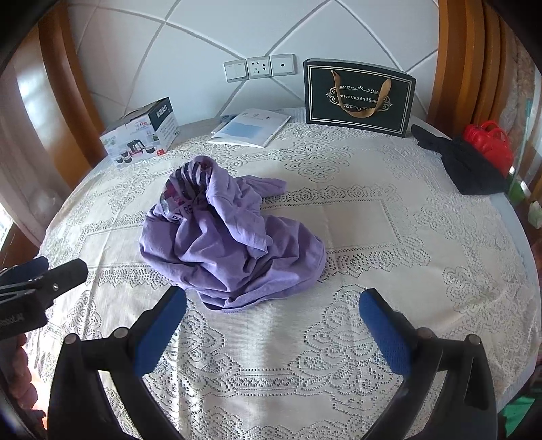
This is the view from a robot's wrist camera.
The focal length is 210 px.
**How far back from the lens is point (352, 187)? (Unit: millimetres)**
342 millimetres or so.

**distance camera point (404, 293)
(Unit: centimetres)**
Point (404, 293) sits about 22.2 centimetres away.

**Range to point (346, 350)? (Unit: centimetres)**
Depth: 19.6 centimetres.

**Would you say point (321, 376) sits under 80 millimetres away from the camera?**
Nope

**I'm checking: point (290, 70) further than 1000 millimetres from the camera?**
Nope

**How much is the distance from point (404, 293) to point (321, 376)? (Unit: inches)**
It comes to 5.8 inches.

